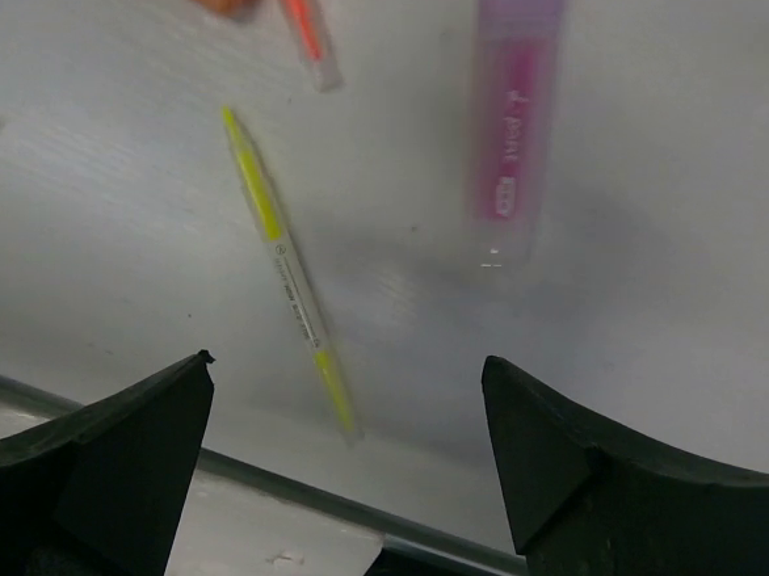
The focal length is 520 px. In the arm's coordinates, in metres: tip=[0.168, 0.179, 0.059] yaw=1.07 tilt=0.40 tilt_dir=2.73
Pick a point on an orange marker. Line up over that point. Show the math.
Orange marker: pixel (311, 46)
Going straight down, the gripper lands at: (356, 290)
Error right in the image ≈ -0.012 m
Error up in the image ≈ 0.083 m
Image right, in the arm's axes = (cos(yaw), sin(yaw)) = (cos(1.07), sin(1.07)) = (0.480, 0.877)
Image up, in the arm's axes = (-sin(yaw), cos(yaw)) = (-0.877, 0.480)
Move = error right × image right + error up × image up = -0.012 × (0.480, 0.877) + 0.083 × (-0.877, 0.480) = (-0.079, 0.029) m
New position = tip + move = (0.168, 0.179) + (-0.079, 0.029) = (0.089, 0.208) m
Length of the move = √((-0.079)² + 0.029²) = 0.084 m
Lined up already (within 0.02 m)? 0.084 ≥ 0.02, so no
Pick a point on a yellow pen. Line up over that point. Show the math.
Yellow pen: pixel (263, 204)
Going straight down, the gripper lands at: (356, 290)
Error right in the image ≈ -0.031 m
Error up in the image ≈ 0.034 m
Image right, in the arm's axes = (cos(yaw), sin(yaw)) = (cos(1.07), sin(1.07)) = (0.480, 0.877)
Image up, in the arm's axes = (-sin(yaw), cos(yaw)) = (-0.877, 0.480)
Move = error right × image right + error up × image up = -0.031 × (0.480, 0.877) + 0.034 × (-0.877, 0.480) = (-0.045, -0.011) m
New position = tip + move = (0.168, 0.179) + (-0.045, -0.011) = (0.123, 0.168) m
Length of the move = √((-0.045)² + (-0.011)²) = 0.046 m
Lined up already (within 0.02 m)? 0.046 ≥ 0.02, so no
